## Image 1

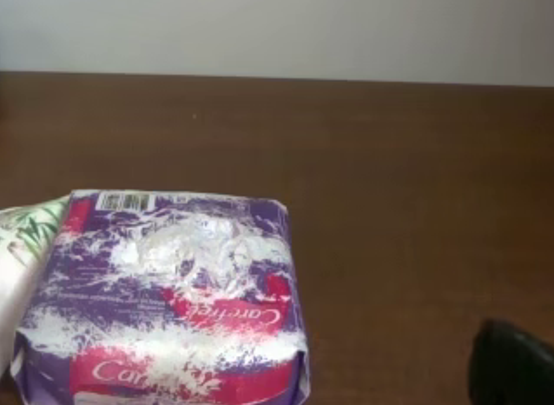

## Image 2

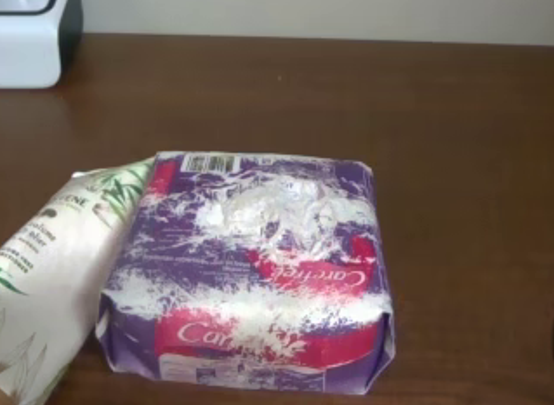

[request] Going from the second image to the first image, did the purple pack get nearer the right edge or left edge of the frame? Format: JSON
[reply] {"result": "left edge"}
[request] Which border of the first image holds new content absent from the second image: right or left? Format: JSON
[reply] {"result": "right"}
